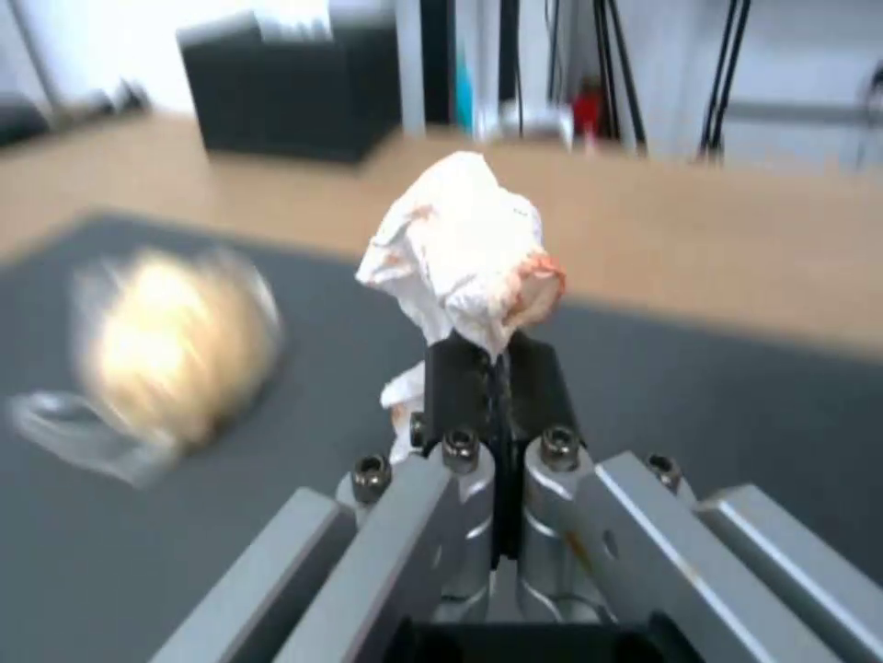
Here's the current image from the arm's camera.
Q: What would a ruler say the black tissue box is, lengthwise?
A: 22.7 centimetres
Q: How far does the black tissue box lie from the point of view of this shot?
A: 45.4 centimetres
